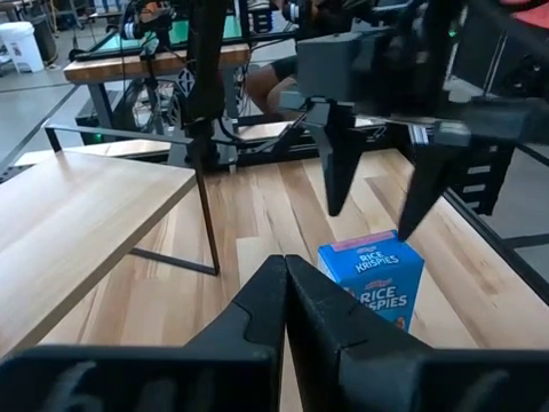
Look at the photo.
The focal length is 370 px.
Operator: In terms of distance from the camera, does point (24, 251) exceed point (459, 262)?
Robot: no
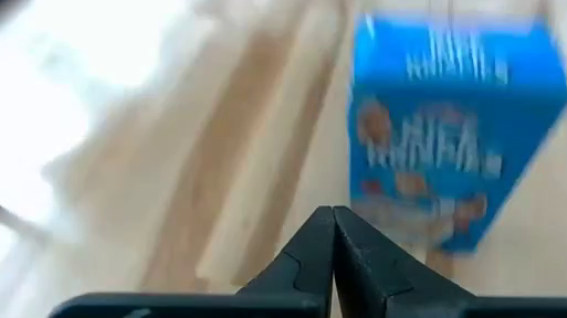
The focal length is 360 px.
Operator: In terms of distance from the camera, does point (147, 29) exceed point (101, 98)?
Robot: yes
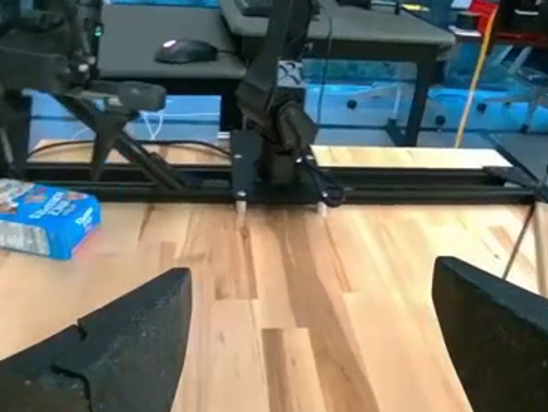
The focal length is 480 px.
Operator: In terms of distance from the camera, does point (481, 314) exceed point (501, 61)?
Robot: no
